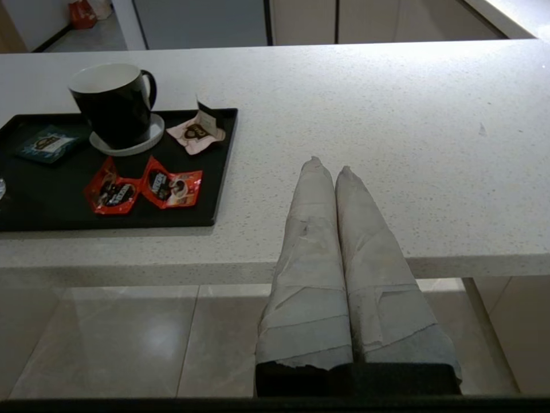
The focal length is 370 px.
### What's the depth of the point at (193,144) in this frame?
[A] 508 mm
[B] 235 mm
A

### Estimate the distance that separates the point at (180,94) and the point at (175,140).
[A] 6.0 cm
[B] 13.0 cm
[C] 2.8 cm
B

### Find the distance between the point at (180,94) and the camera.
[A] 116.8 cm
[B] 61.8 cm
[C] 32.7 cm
B

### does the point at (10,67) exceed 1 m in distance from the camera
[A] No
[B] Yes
A

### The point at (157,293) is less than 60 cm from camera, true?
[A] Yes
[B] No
B

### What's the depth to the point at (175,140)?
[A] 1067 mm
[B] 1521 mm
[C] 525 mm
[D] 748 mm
C

